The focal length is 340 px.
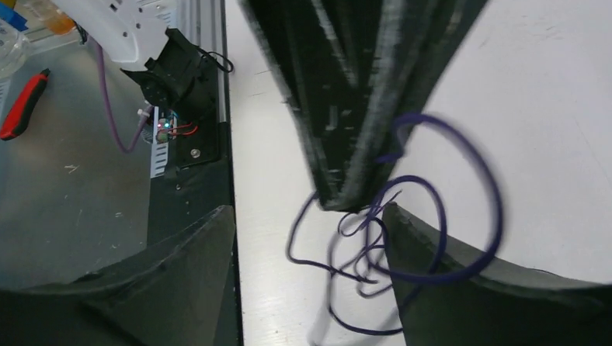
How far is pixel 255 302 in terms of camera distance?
1.340 ft

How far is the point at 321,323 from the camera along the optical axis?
383 mm

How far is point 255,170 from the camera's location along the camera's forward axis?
478 millimetres

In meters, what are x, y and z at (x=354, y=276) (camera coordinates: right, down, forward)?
(0.057, 0.122, 0.394)

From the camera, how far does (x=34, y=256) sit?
0.507 metres

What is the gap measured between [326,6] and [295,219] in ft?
1.207

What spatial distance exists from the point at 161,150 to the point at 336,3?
503 millimetres

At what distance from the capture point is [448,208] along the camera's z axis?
0.399m

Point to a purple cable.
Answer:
[415, 277]

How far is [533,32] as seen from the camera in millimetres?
462

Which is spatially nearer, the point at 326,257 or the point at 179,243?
the point at 179,243

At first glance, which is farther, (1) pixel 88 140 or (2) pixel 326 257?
(1) pixel 88 140

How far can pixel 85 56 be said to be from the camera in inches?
26.25

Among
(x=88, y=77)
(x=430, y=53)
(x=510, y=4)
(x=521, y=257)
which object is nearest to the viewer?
(x=430, y=53)

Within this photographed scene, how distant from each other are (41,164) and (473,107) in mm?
695

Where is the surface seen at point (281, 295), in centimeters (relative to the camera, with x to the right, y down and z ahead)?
(-3.0, 14.8, 40.5)

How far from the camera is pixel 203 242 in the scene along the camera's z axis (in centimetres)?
10.4

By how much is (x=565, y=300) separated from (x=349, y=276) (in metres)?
0.369
